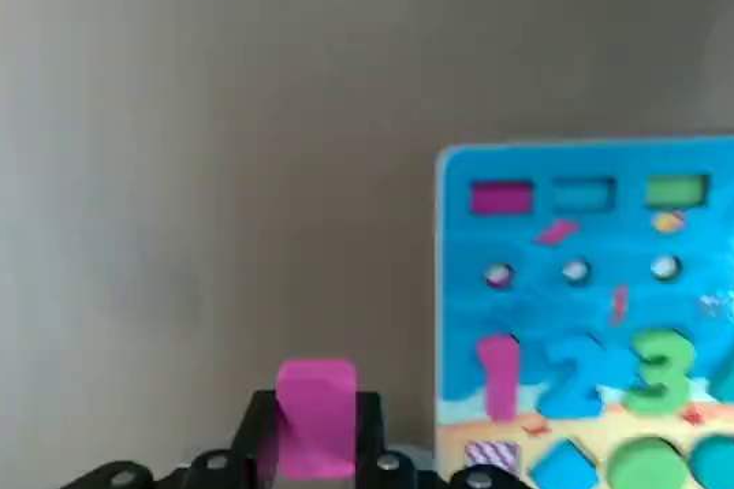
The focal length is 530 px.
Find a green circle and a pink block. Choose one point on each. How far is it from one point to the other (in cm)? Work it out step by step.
Green circle: at (647, 476), depth ≈ 24.2 cm
Pink block: at (315, 391), depth ≈ 14.7 cm
Offset in the image plane ≈ 16.1 cm
Depth offset = 24.2 - 14.7 = 9.5 cm
Total distance = sqrt(offset in the image plane^2 + depth offset^2) = sqrt(16.1^2 + 9.5^2) = 18.7 cm
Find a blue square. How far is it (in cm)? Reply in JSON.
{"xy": [565, 476], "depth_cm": 24.2}
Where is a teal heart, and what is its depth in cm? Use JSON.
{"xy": [731, 466], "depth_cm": 24.0}
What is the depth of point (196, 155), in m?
0.217
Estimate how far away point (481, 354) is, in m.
0.230
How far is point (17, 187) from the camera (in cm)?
22.2
